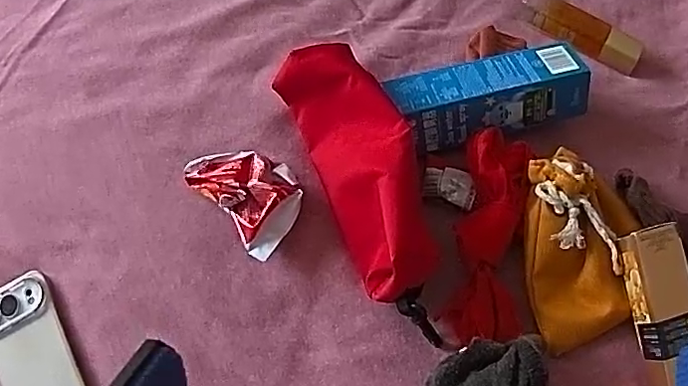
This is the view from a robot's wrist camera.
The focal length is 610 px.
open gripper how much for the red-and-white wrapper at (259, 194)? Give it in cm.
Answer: Roughly 5cm
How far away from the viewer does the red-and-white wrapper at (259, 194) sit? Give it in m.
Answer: Roughly 0.43m
